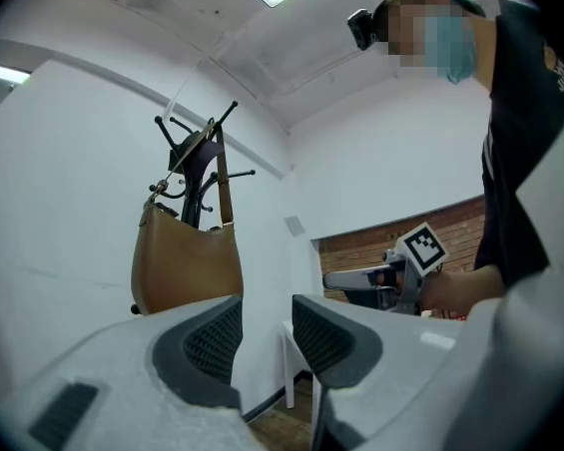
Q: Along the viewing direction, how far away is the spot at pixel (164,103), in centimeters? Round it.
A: 66 cm
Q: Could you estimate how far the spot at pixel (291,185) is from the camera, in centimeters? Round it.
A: 176 cm
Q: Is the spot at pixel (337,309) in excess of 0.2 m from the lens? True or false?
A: false
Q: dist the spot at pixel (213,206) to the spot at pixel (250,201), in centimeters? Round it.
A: 35 cm
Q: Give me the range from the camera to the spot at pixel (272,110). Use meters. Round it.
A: 1.81 m
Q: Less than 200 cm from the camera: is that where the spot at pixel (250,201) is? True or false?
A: true
